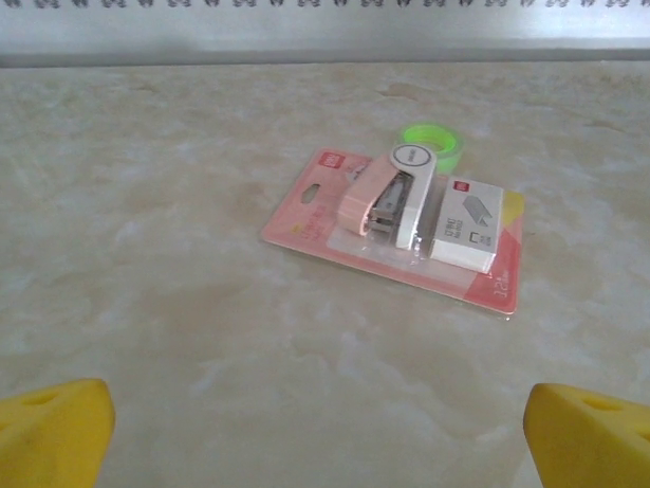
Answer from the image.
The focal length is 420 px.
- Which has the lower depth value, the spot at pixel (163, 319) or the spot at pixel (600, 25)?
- Going with the spot at pixel (163, 319).
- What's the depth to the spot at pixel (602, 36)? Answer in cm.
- Close to 44.4 cm.
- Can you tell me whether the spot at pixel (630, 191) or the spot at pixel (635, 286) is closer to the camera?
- That would be the spot at pixel (635, 286).
